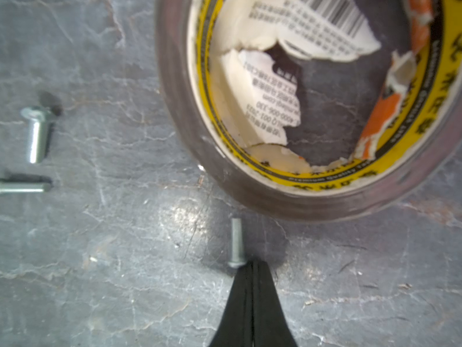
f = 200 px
Question: Find: distance between gripper tips and the screw near (40, 116). No need to be exact. Use a full sentence.
Answer: The gap from the gripper tips to the screw near (40, 116) is around 112 millimeters.

